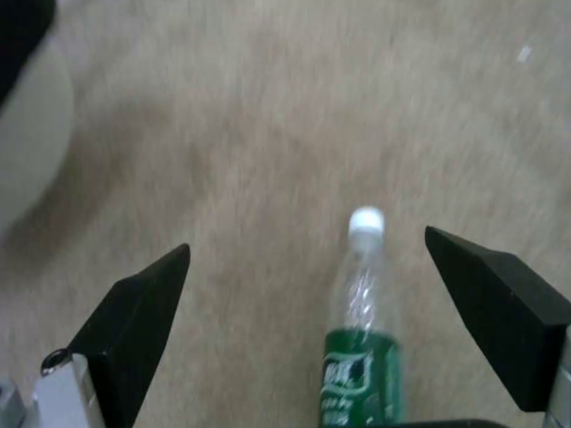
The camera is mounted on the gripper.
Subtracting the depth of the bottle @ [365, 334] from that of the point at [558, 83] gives 14.8 centimeters.
